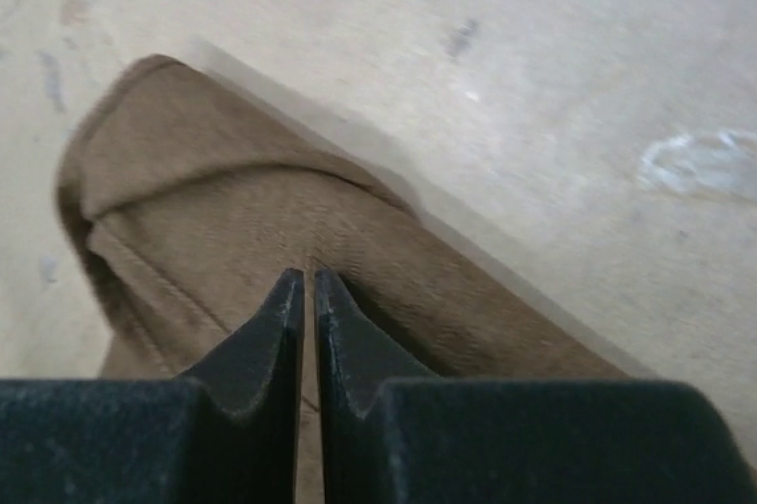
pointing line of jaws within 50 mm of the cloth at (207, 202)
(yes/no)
Yes
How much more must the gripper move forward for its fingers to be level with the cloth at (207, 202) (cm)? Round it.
4
